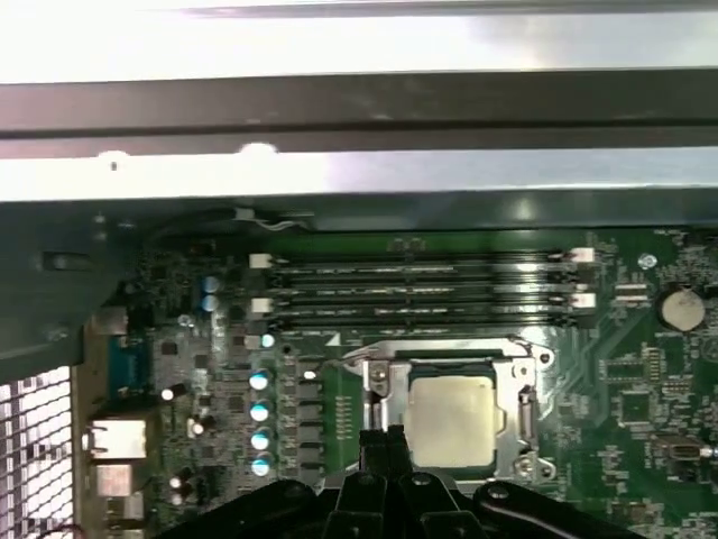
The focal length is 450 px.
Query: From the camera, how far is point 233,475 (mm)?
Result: Around 218 millimeters.
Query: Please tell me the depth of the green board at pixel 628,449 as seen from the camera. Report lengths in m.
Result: Around 0.217 meters.
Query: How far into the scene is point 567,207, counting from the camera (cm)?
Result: Around 17.0 centimeters.
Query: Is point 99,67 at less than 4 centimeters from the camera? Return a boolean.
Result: False
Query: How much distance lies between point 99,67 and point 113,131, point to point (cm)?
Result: Around 1.0 centimeters.
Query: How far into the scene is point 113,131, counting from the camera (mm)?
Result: Around 70 millimeters.
